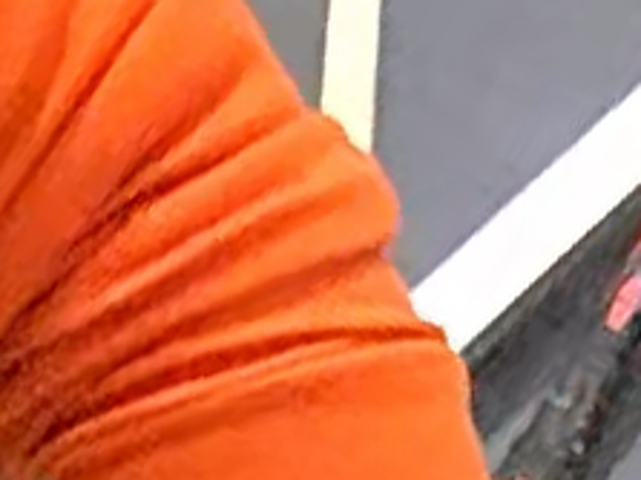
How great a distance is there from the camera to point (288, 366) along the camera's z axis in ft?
1.078

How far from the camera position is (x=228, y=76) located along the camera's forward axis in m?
0.350

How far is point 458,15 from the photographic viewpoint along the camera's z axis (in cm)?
110.2

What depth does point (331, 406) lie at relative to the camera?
329 millimetres

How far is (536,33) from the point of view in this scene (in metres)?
1.064

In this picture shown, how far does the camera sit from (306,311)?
336 millimetres

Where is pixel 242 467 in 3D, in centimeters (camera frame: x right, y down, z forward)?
(-1.4, 4.1, 32.9)

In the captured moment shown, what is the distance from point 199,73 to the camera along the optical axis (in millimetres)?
348

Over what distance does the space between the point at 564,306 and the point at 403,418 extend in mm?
455

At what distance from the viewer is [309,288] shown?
339 mm

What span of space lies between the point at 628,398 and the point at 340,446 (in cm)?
45.4

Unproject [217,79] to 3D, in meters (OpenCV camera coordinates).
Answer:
(-0.020, -0.031, 0.349)

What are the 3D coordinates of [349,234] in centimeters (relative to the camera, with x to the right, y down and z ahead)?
(0.6, -0.1, 34.4)

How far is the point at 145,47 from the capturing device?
34.6 cm
